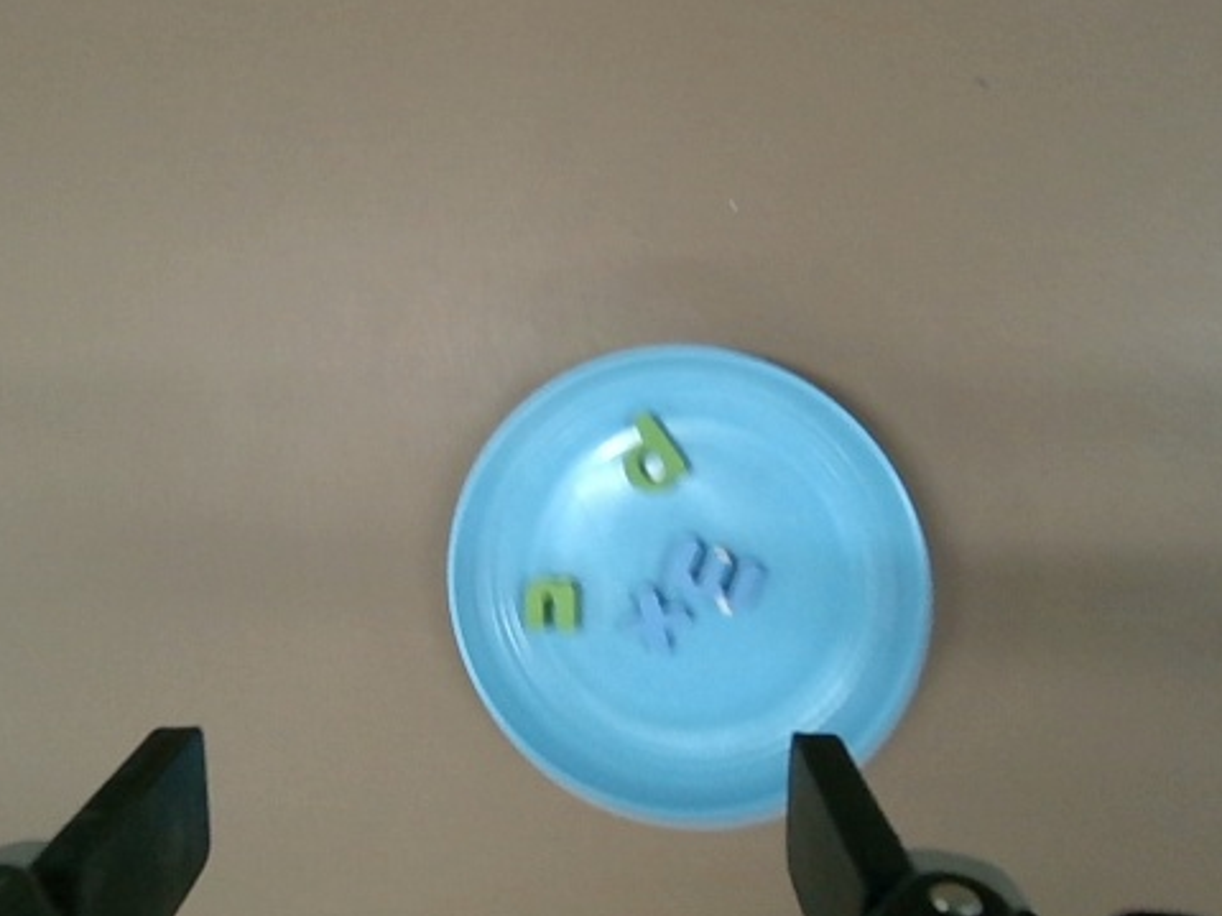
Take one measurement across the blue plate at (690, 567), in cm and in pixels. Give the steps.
True size ≈ 20.0 cm
Edge pixels: (491, 708), (885, 457)
Size in the image = √((885 - 491)² + (708 - 457)²) = 467 px
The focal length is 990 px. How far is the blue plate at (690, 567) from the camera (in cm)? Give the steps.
Depth = focal length × true size / size in the image = 990 × 20.0 / 467 = 42.4 cm
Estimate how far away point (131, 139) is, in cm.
48.9
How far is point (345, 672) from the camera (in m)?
0.476
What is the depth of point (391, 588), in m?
0.469
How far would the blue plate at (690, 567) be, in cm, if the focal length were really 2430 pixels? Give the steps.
Depth = focal length × true size / size in the image = 2430 × 20.0 / 467 = 104.1 cm
